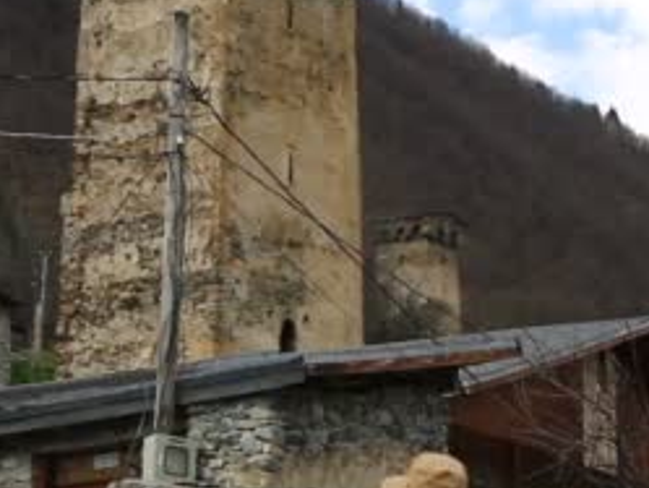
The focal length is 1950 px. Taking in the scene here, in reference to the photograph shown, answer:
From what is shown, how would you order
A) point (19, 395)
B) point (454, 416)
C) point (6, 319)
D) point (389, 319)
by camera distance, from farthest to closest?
point (389, 319)
point (6, 319)
point (19, 395)
point (454, 416)

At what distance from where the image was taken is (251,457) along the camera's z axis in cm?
1836

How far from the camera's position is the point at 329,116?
38549 millimetres

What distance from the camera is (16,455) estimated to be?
19.4m

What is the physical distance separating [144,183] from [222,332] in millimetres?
3657

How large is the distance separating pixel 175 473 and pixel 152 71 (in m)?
20.7

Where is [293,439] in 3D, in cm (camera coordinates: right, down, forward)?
(-30, 188, 1875)

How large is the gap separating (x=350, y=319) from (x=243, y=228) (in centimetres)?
351

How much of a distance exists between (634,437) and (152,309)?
14.7 m

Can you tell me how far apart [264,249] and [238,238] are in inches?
29.0

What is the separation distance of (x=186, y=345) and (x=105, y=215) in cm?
364

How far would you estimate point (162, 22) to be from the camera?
37760mm

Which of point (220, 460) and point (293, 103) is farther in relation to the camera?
point (293, 103)

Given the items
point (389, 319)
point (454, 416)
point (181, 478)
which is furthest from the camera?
point (389, 319)

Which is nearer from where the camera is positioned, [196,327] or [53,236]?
[196,327]

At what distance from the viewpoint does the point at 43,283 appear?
52.7 meters

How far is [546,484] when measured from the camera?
74.4 ft

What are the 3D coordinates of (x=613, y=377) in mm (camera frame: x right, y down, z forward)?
(3564, 1637, 24010)

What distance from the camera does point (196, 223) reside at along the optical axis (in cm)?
3584

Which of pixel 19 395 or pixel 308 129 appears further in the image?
pixel 308 129

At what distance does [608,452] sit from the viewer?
23.0 metres

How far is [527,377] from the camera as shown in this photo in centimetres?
2221

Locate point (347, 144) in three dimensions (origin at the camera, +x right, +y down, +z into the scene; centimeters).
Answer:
(47, -200, 3919)
